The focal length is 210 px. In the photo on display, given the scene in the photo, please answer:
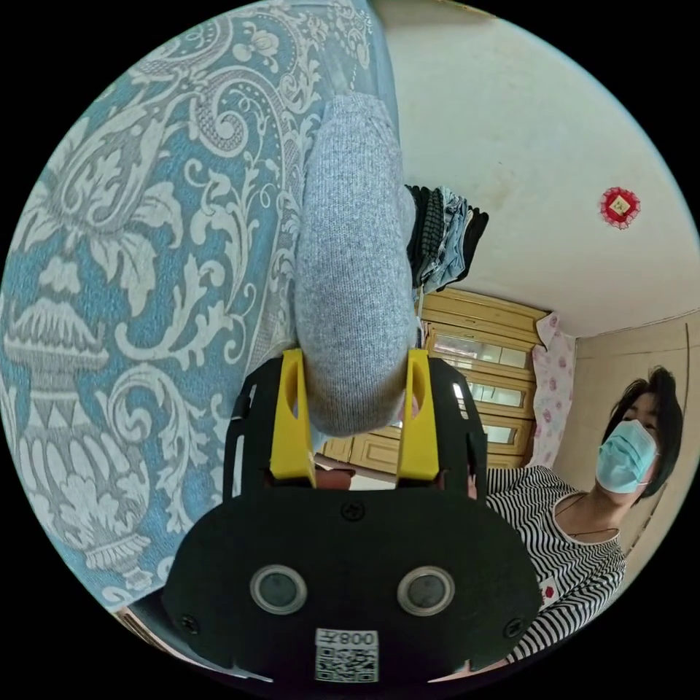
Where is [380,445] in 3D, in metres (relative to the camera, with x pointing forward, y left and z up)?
(2.106, -0.323, -1.004)

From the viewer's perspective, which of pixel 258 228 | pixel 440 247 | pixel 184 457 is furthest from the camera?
pixel 440 247

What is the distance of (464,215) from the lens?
773 millimetres

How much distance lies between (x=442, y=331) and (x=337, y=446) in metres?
1.733

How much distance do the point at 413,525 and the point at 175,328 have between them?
0.406 ft

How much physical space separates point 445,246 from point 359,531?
1018 millimetres

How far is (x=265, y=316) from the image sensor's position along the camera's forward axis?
0.150 metres

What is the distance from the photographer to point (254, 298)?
13.3 cm

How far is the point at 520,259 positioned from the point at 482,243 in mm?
376

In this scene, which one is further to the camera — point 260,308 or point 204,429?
point 260,308

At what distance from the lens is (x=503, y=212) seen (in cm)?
82.8

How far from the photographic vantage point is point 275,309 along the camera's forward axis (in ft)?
0.525

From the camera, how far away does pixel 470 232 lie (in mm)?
776

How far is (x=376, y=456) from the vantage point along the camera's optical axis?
6.898 ft

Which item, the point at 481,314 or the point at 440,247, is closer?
the point at 440,247

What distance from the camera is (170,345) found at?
3.00 inches

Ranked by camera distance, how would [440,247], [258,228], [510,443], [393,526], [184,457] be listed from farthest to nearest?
1. [510,443]
2. [440,247]
3. [258,228]
4. [184,457]
5. [393,526]

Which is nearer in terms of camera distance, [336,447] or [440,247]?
[440,247]

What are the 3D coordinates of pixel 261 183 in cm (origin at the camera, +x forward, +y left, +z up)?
(10.2, 6.2, 11.7)

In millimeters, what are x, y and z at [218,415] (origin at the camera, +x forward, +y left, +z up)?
(114, 88, -40)

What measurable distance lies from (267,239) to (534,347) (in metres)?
2.658

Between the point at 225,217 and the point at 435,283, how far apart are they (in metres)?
1.045

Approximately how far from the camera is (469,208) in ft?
2.559
